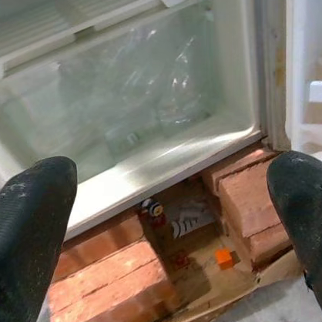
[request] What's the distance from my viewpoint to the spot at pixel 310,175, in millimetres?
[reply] 81 millimetres.
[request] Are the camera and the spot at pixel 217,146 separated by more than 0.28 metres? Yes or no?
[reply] Yes.
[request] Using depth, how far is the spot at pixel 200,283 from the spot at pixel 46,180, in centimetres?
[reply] 60.5 centimetres.
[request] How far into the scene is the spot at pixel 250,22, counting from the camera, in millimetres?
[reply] 432 millimetres.
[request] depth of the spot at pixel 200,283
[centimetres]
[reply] 62.4 centimetres.
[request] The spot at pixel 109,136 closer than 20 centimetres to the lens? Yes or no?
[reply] No.
